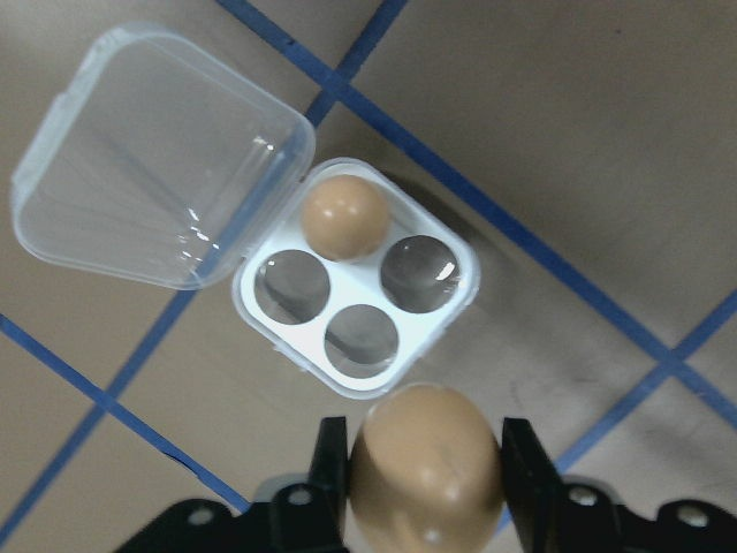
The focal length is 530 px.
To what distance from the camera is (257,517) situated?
101mm

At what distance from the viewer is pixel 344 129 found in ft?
0.928

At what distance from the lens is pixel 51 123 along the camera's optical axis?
0.618 ft

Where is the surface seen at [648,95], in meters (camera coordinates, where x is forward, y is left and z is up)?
(0.264, -0.137, 0.090)

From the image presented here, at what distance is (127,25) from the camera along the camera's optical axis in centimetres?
28.1

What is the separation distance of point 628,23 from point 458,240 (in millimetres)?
133

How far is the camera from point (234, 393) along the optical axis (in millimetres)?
326

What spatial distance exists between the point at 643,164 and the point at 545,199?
0.051 m

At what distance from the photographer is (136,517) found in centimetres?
35.4

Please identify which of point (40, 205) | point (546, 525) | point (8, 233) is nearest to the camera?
point (546, 525)

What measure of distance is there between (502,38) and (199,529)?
25.4cm

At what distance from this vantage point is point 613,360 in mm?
298

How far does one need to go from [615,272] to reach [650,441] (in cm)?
10.4

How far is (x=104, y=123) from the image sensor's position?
295mm

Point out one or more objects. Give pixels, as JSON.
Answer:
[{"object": "small clear egg box", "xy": [356, 302]}]

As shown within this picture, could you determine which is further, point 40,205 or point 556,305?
point 556,305

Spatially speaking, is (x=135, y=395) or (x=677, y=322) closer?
(x=677, y=322)

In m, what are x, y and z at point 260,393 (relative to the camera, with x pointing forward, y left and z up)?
(0.324, 0.069, -0.071)
